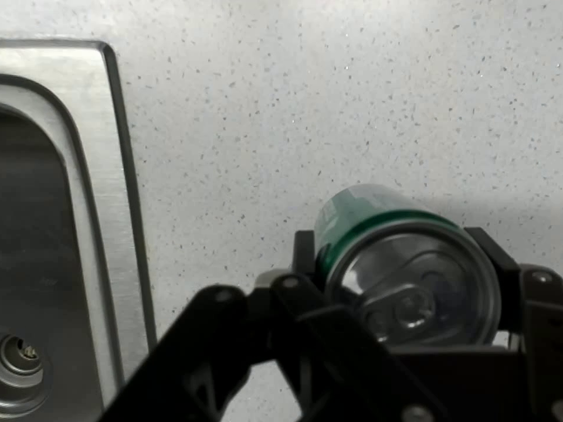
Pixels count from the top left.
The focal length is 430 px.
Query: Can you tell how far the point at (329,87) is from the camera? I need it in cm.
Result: 28.6 centimeters.
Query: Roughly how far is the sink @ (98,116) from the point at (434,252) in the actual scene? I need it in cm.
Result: Just about 24.2 centimeters.
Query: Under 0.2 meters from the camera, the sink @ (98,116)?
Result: no
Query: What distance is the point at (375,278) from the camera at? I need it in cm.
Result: The point at (375,278) sits about 14.0 centimeters away.
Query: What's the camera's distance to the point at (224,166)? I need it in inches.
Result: I'd say 11.9 inches.
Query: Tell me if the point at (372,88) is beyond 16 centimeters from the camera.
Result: yes
